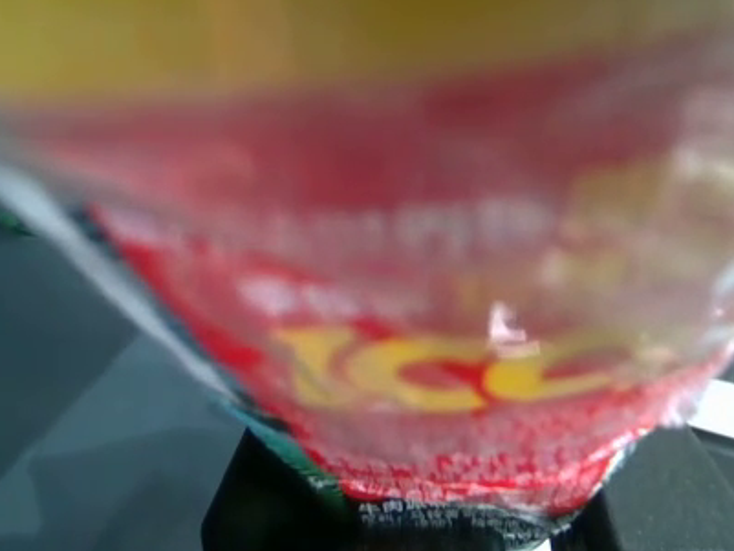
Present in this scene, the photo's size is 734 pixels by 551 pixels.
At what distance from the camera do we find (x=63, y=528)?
0.21 meters

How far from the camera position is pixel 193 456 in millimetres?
234

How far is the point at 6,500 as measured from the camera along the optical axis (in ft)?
0.70

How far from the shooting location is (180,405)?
0.25m

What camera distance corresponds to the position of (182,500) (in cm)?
22.1
